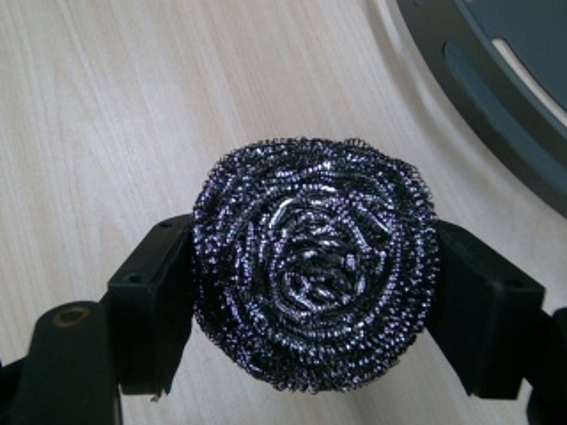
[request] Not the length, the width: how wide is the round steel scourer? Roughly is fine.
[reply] I'd put it at 46 mm.
